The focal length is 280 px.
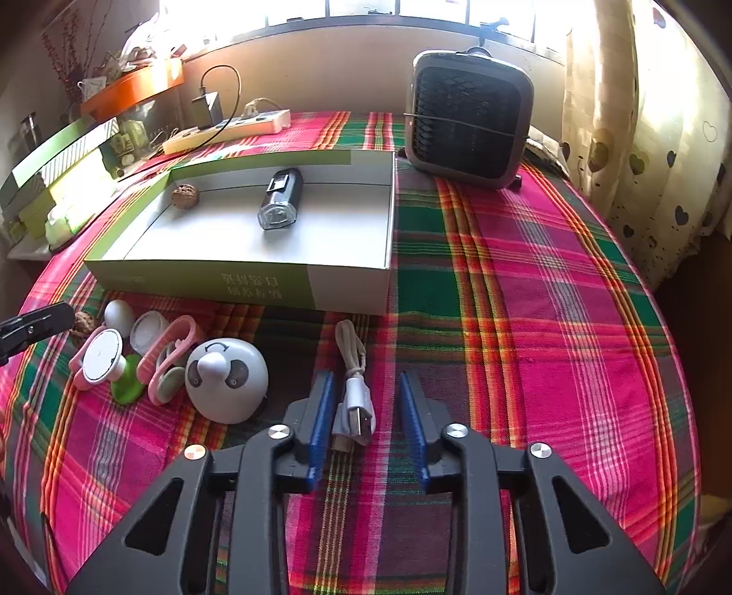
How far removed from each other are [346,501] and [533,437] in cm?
9.1

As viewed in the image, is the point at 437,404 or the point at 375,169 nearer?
the point at 437,404

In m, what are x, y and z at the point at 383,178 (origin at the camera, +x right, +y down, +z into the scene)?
(0.017, -0.114, 0.231)

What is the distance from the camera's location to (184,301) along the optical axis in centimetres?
16.0

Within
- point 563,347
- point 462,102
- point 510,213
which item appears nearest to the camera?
point 563,347

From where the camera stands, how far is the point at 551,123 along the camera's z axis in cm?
41.0

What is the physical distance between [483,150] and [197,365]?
26.6 centimetres

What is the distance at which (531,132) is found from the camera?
0.984 feet

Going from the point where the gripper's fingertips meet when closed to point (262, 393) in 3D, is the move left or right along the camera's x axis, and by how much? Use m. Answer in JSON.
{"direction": "left", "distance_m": 0.046}

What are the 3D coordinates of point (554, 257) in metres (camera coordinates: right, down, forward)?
(0.154, -0.040, 0.187)

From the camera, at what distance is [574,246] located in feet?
0.65

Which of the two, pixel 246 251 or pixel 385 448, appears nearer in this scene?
pixel 385 448

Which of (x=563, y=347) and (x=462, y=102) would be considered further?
(x=462, y=102)

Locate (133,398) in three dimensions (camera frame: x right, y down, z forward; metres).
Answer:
(-0.130, 0.052, 0.114)

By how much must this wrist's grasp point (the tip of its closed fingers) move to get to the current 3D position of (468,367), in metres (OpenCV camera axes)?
(0.052, -0.006, 0.004)

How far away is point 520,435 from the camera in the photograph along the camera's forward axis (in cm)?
10.9

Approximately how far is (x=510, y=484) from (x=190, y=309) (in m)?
0.19

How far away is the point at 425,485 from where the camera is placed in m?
0.06

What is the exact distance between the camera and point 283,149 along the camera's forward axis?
310 mm

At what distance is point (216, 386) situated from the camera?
10.7 cm

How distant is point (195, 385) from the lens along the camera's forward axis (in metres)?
0.11

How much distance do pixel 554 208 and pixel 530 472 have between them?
284 mm

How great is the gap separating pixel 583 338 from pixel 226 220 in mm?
284

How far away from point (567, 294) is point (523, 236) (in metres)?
0.07

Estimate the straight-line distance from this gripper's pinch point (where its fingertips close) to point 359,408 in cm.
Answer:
2.6

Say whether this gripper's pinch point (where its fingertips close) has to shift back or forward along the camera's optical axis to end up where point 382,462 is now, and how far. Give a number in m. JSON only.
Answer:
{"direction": "back", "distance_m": 0.023}

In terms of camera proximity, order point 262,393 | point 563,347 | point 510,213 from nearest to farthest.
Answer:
point 262,393 < point 563,347 < point 510,213
